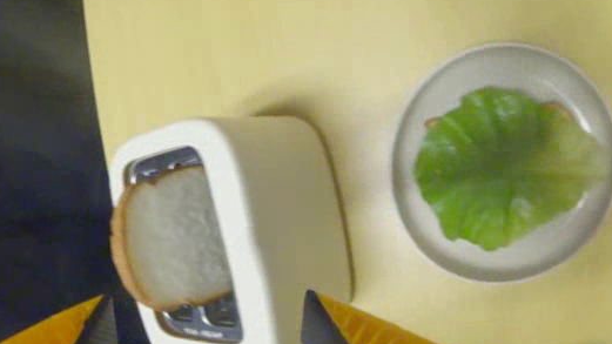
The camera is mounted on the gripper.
the surface at (61, 163) depth (from camera) (centimetres): 60.6
the surface at (365, 28) depth value (centimetres): 34.3
depth to the surface at (276, 194) (centimetres): 25.5
depth at the surface at (445, 89) (centimetres): 30.5
depth margin the surface at (89, 206) over the surface at (22, 240) (centimetres): 10.6
Distance (the surface at (445, 89), the surface at (22, 240)) (centimetres): 70.6
range to the surface at (388, 241) (centimetres): 36.1
